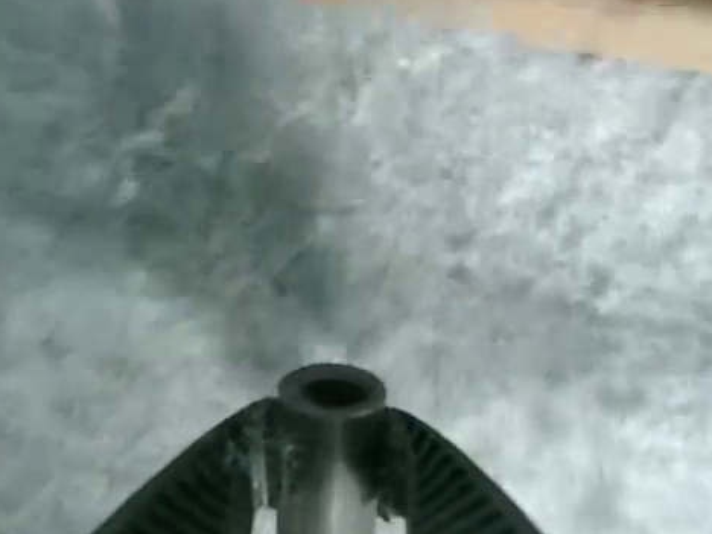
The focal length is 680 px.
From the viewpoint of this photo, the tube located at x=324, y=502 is 111 mm away.
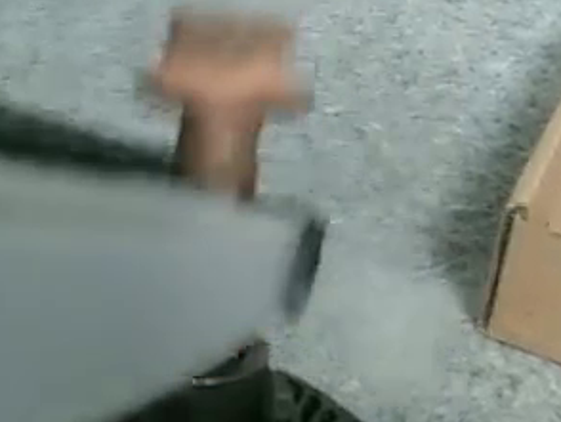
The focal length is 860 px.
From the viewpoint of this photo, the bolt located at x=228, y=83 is 94 mm away.
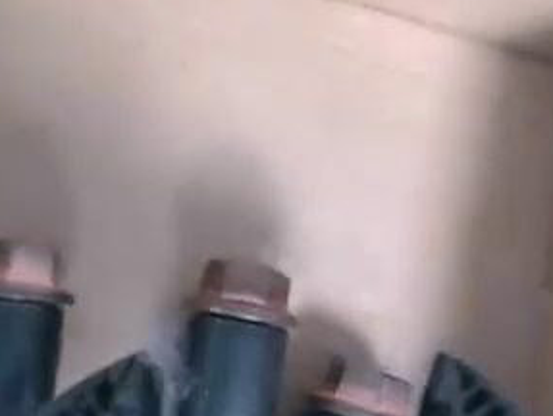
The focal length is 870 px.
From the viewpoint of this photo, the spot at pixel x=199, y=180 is 168 mm away.
